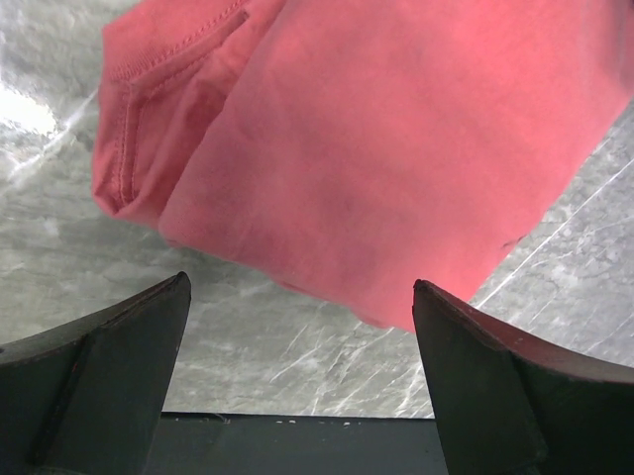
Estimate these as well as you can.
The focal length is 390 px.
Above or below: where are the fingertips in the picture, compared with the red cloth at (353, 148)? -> below
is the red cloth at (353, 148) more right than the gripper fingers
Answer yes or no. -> yes
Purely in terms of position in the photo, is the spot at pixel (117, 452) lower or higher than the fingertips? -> lower
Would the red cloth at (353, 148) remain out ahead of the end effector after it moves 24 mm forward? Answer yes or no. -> yes
